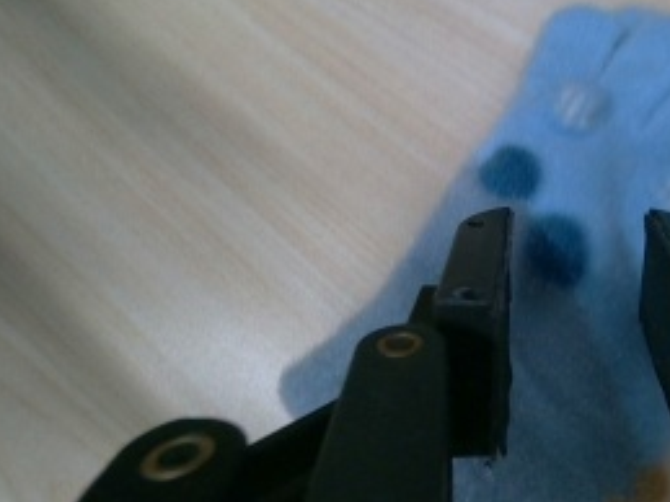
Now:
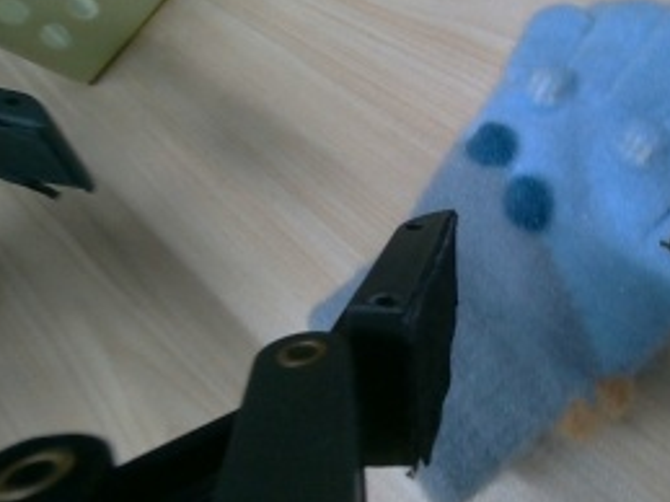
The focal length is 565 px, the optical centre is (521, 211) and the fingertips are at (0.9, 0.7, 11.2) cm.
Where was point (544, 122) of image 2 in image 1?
[574, 148]
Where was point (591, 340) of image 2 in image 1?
[630, 425]
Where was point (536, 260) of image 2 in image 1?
[569, 319]
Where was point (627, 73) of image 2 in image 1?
out of view
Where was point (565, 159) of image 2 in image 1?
[599, 195]
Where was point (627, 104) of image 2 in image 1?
[669, 142]
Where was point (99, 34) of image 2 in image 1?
out of view
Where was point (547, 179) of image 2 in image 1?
[579, 220]
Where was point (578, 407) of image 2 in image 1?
out of view
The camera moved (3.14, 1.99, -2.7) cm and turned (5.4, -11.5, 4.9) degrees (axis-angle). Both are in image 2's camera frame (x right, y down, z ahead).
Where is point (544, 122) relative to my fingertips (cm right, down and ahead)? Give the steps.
Match in image 1: (574, 148)
Lens distortion: small
Without the rotation = (574, 148) rotated by (-5.4, 11.5, -4.9) degrees = (688, 191)
Disparity in x = 688 - 544 = 144 px
Pixels from centre = 688 - 521 = 167 px
Depth = (focal length * move right - pixels from centre * move ahead) / disparity = (565 * 3.14 - 167 * (-2.7)) / 144 = (1774.1 - (-450.9)) / 144 = 2225 / 144 = 15.5 cm
Right of the camera = (x - centre x) * depth / focal length = (544 - 521) * 15.5 / 565 = 0.6 cm
Down from the camera = (y - centre y) * depth / focal length = (122 - 211) * 15.5 / 565 = -2.4 cm
Offset = (right, down, depth) - fingertips = (0.6, -2.4, 15.5) - (0.9, 0.7, 11.2) = (-0.3, -3.1, 4.3) cm
Would the fingertips close on that exact spot? no
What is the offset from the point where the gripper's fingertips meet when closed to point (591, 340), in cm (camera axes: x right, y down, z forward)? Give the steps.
Match in image 1: (630, 425)
Lens distortion: small
Without the rotation = (630, 425) rotated by (-5.4, 11.5, -4.9) degrees = (785, 489)
Disparity in x = 785 - 591 = 194 px
Pixels from centre = 785 - 521 = 264 px
Depth = (focal length * move right - pixels from centre * move ahead) / disparity = (565 * 3.14 - 264 * (-2.7)) / 194 = (1774.1 - (-712.8)) / 194 = 2486.9 / 194 = 12.8 cm
Right of the camera = (x - centre x) * depth / focal length = (591 - 521) * 12.8 / 565 = 1.6 cm
Down from the camera = (y - centre y) * depth / focal length = (340 - 211) * 12.8 / 565 = 2.9 cm
Offset = (right, down, depth) - fingertips = (1.6, 2.9, 12.8) - (0.9, 0.7, 11.2) = (0.7, 2.2, 1.6) cm
Would the fingertips close on that exact spot? no
